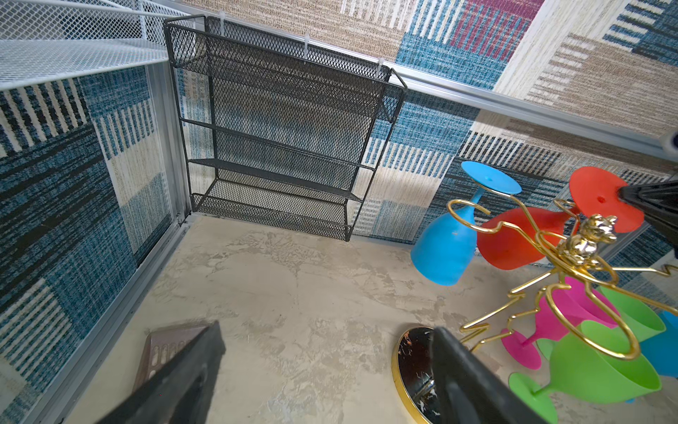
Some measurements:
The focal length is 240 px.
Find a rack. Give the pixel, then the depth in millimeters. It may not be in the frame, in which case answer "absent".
[587, 238], 222 millimetres
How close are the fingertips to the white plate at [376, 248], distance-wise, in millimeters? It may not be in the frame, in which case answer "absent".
absent
